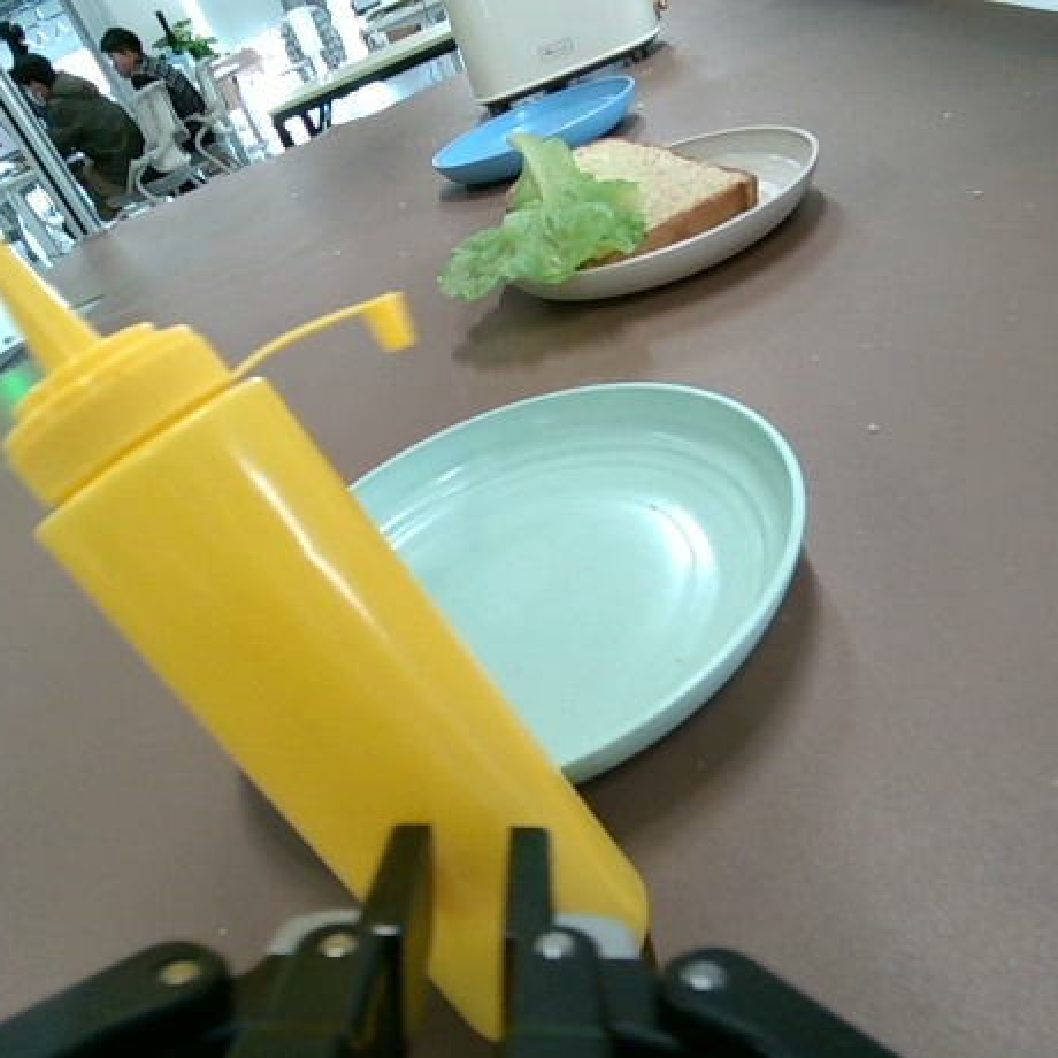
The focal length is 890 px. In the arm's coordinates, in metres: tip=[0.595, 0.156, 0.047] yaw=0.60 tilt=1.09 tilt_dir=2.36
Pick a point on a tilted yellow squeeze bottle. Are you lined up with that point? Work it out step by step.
Tilted yellow squeeze bottle: pixel (284, 624)
Going straight down, the gripper lands at: (471, 879)
Error right in the image ≈ -0.011 m
Error up in the image ≈ 0.017 m
Image right, in the arm's axes = (cos(yaw), sin(yaw)) = (cos(0.60), sin(0.60)) = (0.825, 0.565)
Image up, in the arm's axes = (-sin(yaw), cos(yaw)) = (-0.565, 0.825)
Move = error right × image right + error up × image up = -0.011 × (0.825, 0.565) + 0.017 × (-0.565, 0.825) = (-0.019, 0.008) m
Target = tip + move = (0.595, 0.156) + (-0.019, 0.008) = (0.576, 0.164) m
Length of the move = √((-0.019)² + 0.008²) = 0.021 m
Lined up (within 0.02 m)? 0.021 ≥ 0.02, so no
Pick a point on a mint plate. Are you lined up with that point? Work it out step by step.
Mint plate: pixel (596, 553)
Going straight down, the gripper lands at: (471, 879)
Error right in the image ≈ 0.021 m
Error up in the image ≈ 0.148 m
Image right, in the arm's axes = (cos(yaw), sin(yaw)) = (cos(0.60), sin(0.60)) = (0.825, 0.565)
Image up, in the arm's axes = (-sin(yaw), cos(yaw)) = (-0.565, 0.825)
Move = error right × image right + error up × image up = 0.021 × (0.825, 0.565) + 0.148 × (-0.565, 0.825) = (-0.066, 0.134) m
Target = tip + move = (0.595, 0.156) + (-0.066, 0.134) = (0.529, 0.290) m
Length of the move = √((-0.066)² + 0.134²) = 0.149 m
Lined up (within 0.02 m)? 0.149 ≥ 0.02, so no
